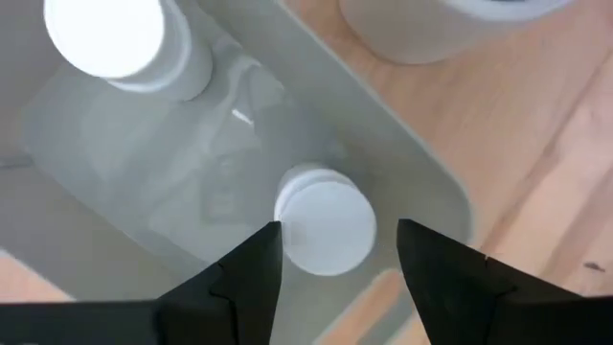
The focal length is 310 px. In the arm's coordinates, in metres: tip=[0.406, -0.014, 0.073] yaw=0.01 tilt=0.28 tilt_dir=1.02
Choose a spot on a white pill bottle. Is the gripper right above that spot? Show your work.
White pill bottle: at (326, 222)
Where the gripper would land: (336, 228)
Gap right in the image ≈ -0.004 m
Gap up in the image ≈ 0.002 m
Image right, in the arm's axes = (cos(yaw), sin(yaw)) = (cos(0.01), sin(0.01)) = (1.000, 0.010)
Image up, in the arm's axes = (-sin(yaw), cos(yaw)) = (-0.010, 1.000)
Move = gap right · image right + gap up · image up = -0.004 · (1.000, 0.010) + 0.002 · (-0.010, 1.000) = (-0.004, 0.002) m
Target = tip + move = (0.406, -0.014) + (-0.004, 0.002) = (0.402, -0.012) m
Distance to move = √((-0.004)² + 0.002²) = 0.004 m
Lined up (within 0.02 m)? 0.004 < 0.02, so yes
